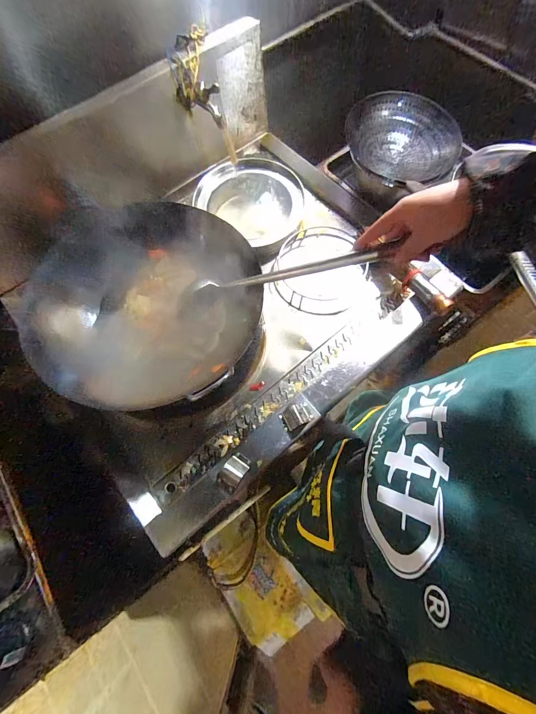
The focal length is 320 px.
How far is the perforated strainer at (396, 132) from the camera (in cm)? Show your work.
Edges: (345, 137), (462, 138)
Actual size: about 32.0 cm
Size in pixels = sqrt((462 - 345)^2 + (138 - 137)^2) = 117 px
Distance from the camera = focal length * actual size / size in pixels = 320 * 32.0 / 117 = 87.5 cm
